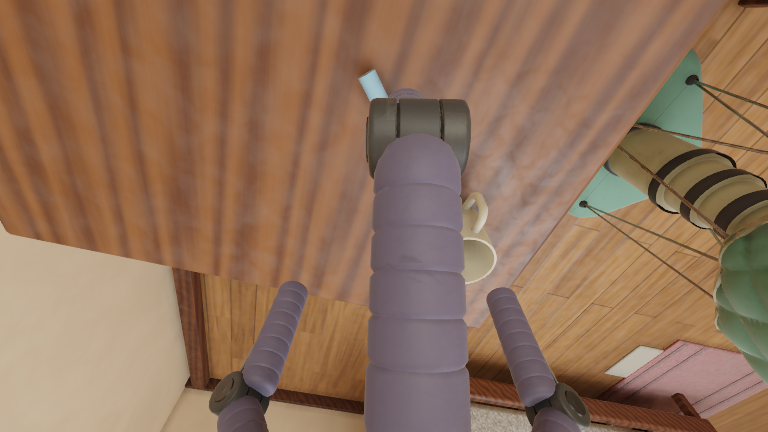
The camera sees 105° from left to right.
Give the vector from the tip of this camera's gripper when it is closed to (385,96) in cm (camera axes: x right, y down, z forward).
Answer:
(-0.5, -15.6, 22.7)

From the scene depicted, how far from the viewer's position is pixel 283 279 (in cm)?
56.0

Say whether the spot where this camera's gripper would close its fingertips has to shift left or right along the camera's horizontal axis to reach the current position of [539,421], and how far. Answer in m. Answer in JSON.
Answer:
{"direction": "right", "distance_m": 0.044}

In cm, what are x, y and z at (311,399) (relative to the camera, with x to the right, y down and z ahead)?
(-55.6, 140.6, 228.0)

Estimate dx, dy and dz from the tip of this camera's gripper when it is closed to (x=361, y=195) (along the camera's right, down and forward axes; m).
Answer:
(-0.041, -0.044, 0.324)

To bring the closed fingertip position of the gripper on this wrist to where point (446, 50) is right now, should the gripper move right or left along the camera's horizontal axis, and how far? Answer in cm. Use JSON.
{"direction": "right", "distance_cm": 6.6}

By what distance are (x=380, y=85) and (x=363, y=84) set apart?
0.79 inches

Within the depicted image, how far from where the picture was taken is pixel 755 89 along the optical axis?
3.391 feet

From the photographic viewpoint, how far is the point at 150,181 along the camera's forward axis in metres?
0.449

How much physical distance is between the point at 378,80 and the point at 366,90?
1.8 centimetres

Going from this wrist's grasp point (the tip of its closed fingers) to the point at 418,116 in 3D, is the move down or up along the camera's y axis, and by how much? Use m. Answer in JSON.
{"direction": "up", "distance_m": 0.028}

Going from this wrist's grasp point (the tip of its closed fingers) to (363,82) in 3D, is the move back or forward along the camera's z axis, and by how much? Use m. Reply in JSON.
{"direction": "forward", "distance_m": 0.216}

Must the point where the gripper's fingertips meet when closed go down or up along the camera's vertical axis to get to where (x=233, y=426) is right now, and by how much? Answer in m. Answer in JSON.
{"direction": "down", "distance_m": 0.052}

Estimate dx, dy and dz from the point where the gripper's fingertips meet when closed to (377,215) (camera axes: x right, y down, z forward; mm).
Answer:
(-7, -13, -87)

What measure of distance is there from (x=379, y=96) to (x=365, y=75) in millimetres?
28

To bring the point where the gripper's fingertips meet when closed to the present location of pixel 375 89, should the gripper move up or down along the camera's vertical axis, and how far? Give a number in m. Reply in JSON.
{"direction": "up", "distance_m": 0.161}

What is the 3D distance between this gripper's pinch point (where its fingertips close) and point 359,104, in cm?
29.6

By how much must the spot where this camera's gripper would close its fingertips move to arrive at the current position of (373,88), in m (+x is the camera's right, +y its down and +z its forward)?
(-0.019, -0.162, 0.218)

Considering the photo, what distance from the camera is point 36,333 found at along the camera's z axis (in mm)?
900

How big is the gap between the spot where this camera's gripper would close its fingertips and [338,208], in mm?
348
